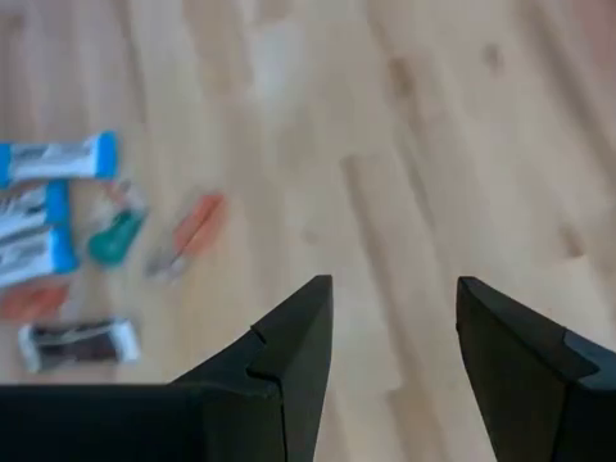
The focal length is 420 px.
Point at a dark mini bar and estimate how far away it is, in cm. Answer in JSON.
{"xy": [78, 344], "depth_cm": 26.4}
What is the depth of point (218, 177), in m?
0.296
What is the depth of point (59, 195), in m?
0.296
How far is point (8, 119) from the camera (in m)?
0.325
